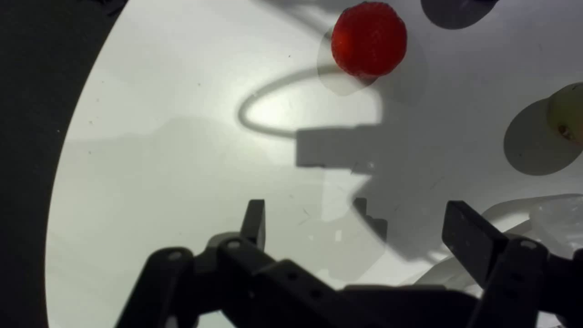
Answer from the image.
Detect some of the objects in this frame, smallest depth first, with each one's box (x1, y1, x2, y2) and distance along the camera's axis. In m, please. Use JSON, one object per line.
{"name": "red ball", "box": [331, 2, 407, 78], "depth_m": 0.189}
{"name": "clear plastic bag", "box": [530, 196, 583, 258], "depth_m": 0.211}

